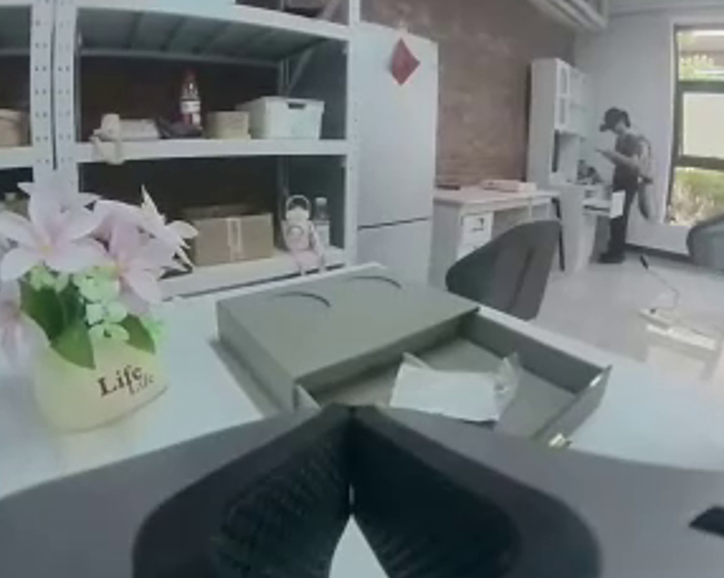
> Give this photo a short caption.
A gripper reaches toward an open drawer box on a white table in a bright room.
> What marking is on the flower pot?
The word "Life"
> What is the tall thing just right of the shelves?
A refrigerator
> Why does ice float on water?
Ice is less dense than liquid water because water expands as it freezes.
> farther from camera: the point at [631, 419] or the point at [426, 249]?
the point at [426, 249]
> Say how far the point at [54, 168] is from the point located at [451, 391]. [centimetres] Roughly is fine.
104 cm
